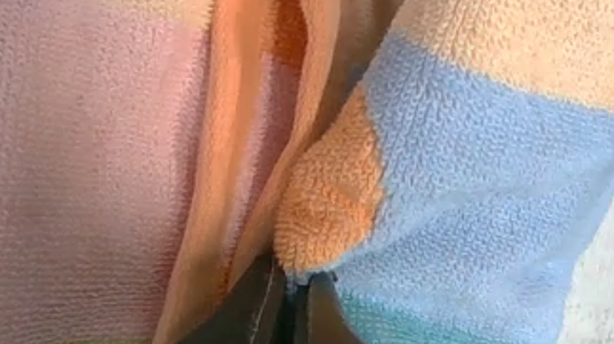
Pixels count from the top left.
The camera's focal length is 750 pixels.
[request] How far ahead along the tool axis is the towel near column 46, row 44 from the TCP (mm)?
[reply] Around 18 mm.
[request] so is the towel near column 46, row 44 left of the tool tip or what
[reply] Yes.
